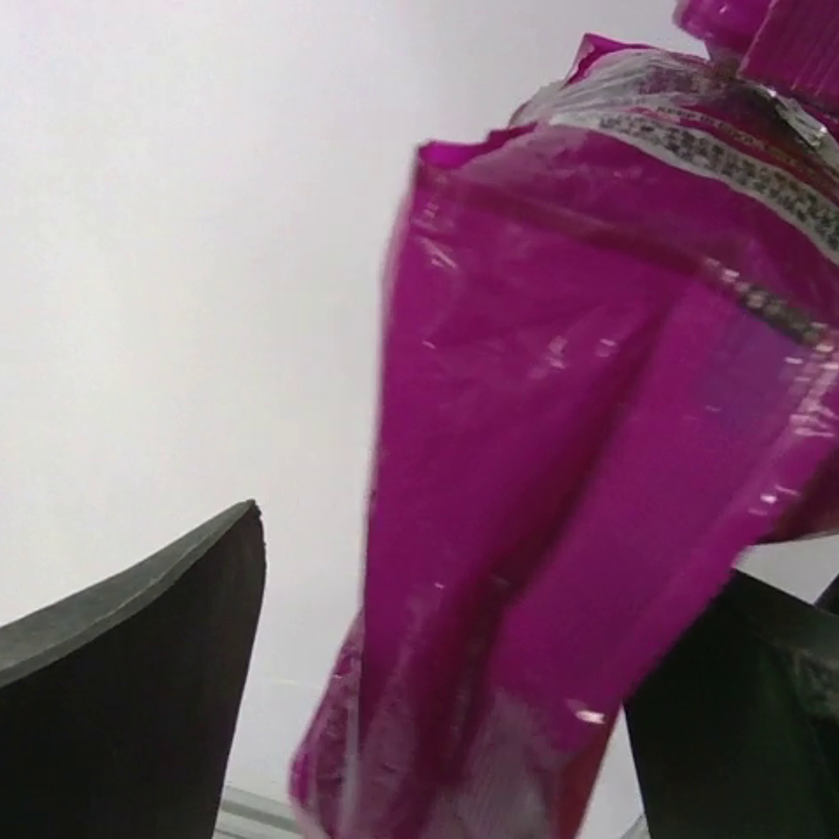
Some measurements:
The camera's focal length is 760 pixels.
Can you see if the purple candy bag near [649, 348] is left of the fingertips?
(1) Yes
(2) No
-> (2)
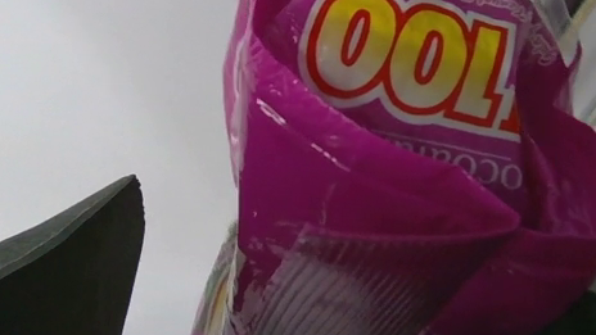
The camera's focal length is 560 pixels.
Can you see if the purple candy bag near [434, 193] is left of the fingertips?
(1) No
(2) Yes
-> (1)
